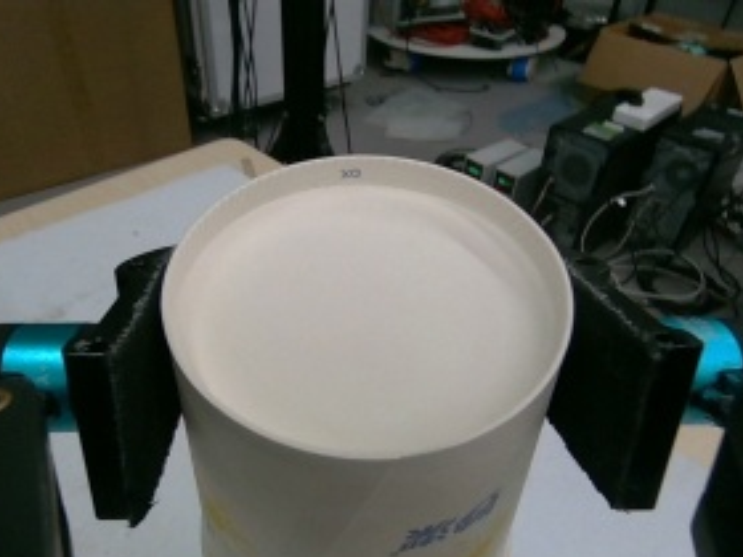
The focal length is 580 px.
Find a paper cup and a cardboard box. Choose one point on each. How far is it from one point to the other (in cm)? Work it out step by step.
Paper cup: at (367, 295), depth ≈ 8.8 cm
Cardboard box: at (656, 51), depth ≈ 214.3 cm
Gap across the image ≈ 162.7 cm
Depth gap = 214.3 - 8.8 = 205.5 cm
Straight-line distance = sqrt(gap across the image^2 + depth gap^2) = sqrt(162.7^2 + 205.5^2) = 262.1 cm
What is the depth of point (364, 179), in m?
0.10
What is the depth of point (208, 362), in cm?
8.2
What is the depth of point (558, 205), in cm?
156.5
